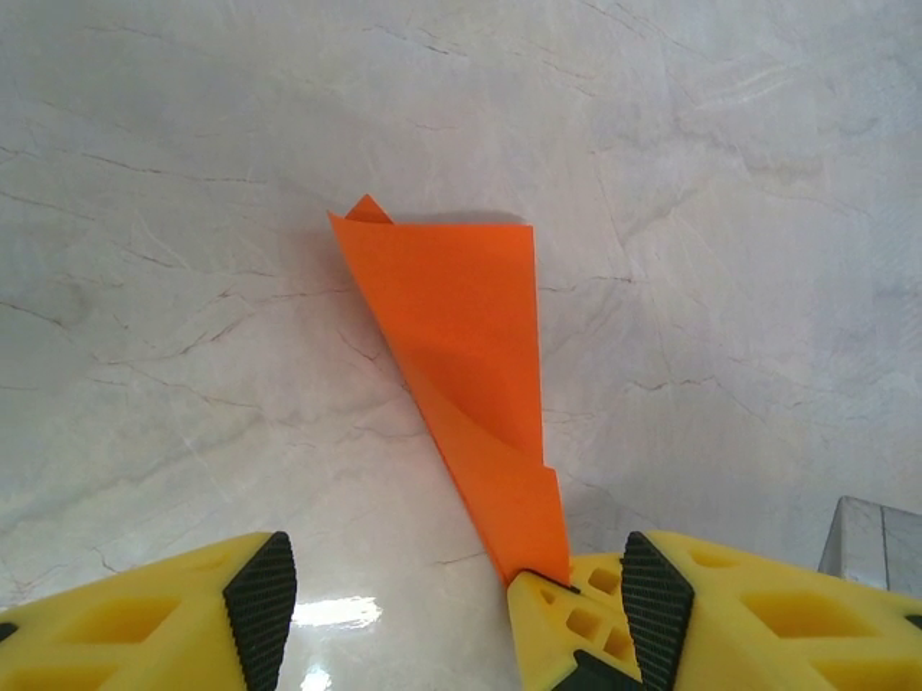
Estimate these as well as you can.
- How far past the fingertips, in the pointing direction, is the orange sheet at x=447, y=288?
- Approximately 11.6 centimeters.
